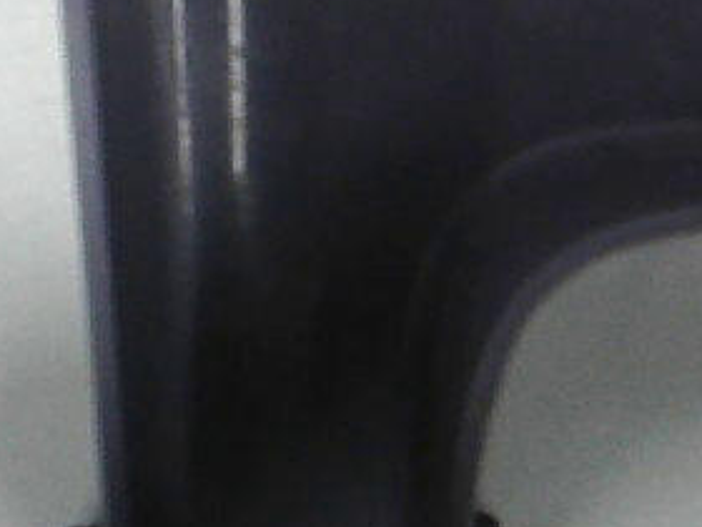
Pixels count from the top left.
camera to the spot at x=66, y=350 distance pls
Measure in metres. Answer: 0.113
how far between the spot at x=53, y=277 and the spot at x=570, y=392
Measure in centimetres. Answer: 4.8
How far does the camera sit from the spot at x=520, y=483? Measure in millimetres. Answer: 118
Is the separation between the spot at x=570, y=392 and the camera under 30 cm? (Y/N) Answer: Y.
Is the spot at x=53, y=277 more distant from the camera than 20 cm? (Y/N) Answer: N.
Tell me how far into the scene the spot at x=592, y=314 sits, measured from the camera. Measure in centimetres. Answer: 11.5
